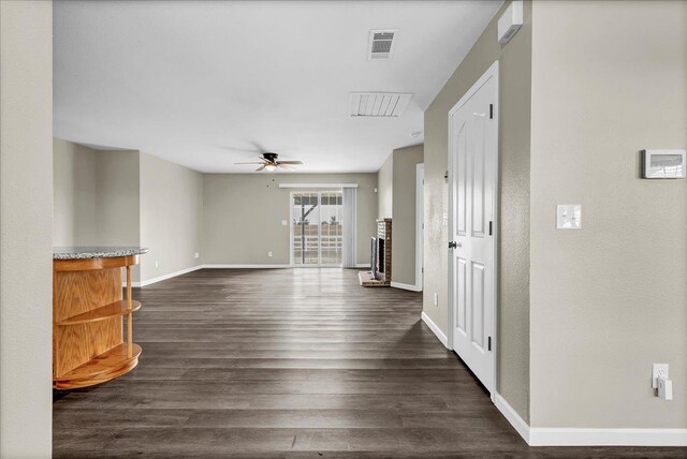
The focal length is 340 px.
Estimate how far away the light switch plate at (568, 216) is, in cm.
178.0
